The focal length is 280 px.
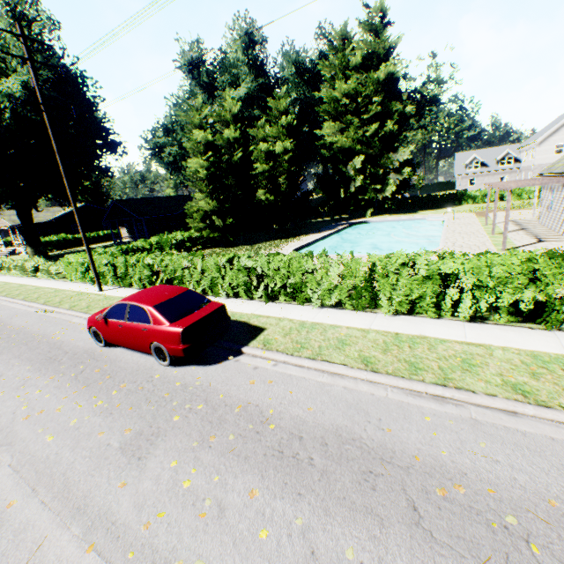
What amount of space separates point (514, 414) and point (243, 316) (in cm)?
720

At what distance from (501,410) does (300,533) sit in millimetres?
3836

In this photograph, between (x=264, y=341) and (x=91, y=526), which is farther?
(x=264, y=341)

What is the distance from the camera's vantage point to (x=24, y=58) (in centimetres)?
1202

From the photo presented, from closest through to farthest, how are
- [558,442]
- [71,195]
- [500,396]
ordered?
[558,442] < [500,396] < [71,195]

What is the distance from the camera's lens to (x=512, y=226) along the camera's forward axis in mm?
20406

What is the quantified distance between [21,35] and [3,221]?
44.0 m

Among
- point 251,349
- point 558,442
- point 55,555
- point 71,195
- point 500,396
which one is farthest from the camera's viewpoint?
point 71,195

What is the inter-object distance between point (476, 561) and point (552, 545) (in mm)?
853

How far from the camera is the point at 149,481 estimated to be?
4.18m

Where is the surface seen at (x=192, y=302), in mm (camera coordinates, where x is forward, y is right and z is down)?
(7652, -2427, 562)

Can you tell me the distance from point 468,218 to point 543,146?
29730 millimetres

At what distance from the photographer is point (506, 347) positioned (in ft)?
20.4

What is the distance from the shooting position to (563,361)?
5566mm

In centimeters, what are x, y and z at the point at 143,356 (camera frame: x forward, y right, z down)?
(793, -390, 209)

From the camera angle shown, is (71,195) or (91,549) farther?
(71,195)

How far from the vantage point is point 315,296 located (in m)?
9.59

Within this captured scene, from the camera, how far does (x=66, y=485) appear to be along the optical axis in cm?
428

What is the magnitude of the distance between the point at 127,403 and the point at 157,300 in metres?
2.52

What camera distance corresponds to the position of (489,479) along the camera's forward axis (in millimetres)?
3676

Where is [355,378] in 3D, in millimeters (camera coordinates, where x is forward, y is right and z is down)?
(5977, 1560, 2045)

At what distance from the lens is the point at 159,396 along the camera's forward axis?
612 centimetres

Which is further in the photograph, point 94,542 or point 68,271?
point 68,271
